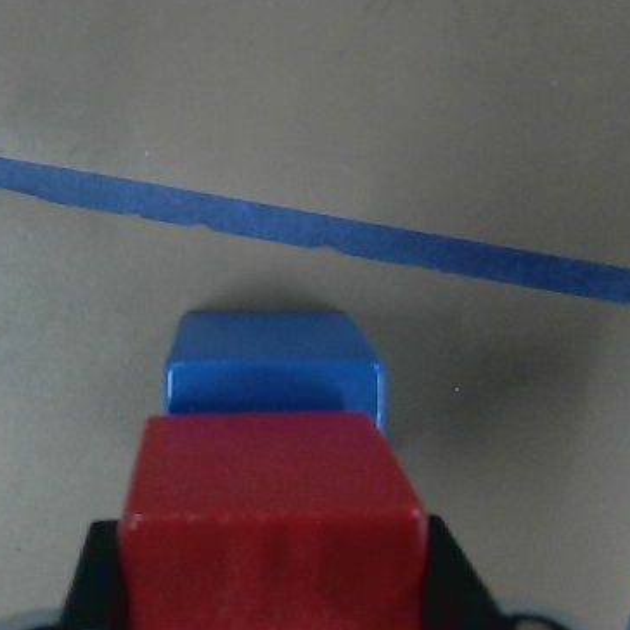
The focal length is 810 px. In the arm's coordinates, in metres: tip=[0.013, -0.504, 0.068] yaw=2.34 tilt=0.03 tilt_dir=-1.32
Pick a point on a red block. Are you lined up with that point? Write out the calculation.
Red block: at (276, 527)
Spot straight below the gripper: (263, 561)
Offset right in the image ≈ 0.001 m
Offset up in the image ≈ 0.020 m
Image right, in the arm's axes = (cos(yaw), sin(yaw)) = (cos(2.34), sin(2.34)) = (-0.696, 0.718)
Image up, in the arm's axes = (-sin(yaw), cos(yaw)) = (-0.718, -0.696)
Move = offset right × image right + offset up × image up = 0.001 × (-0.696, 0.718) + 0.020 × (-0.718, -0.696) = (-0.015, -0.013) m
Goal = tip + move = (0.013, -0.504) + (-0.015, -0.013) = (-0.002, -0.517) m
Length of the move = √((-0.015)² + (-0.013)²) = 0.01985 m
Lined up (within 0.02 m)? 0.01985 < 0.02, so yes
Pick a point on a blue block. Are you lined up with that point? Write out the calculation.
Blue block: at (232, 362)
Spot straight below the gripper: (263, 561)
Offset right in the image ≈ -0.005 m
Offset up in the image ≈ 0.035 m
Image right, in the arm's axes = (cos(yaw), sin(yaw)) = (cos(2.34), sin(2.34)) = (-0.696, 0.718)
Image up, in the arm's axes = (-sin(yaw), cos(yaw)) = (-0.718, -0.696)
Move = offset right × image right + offset up × image up = -0.005 × (-0.696, 0.718) + 0.035 × (-0.718, -0.696) = (-0.022, -0.028) m
Goal = tip + move = (0.013, -0.504) + (-0.022, -0.028) = (-0.009, -0.532) m
Length of the move = √((-0.022)² + (-0.028)²) = 0.036 m
Lined up (within 0.02 m)? 0.036 ≥ 0.02, so no
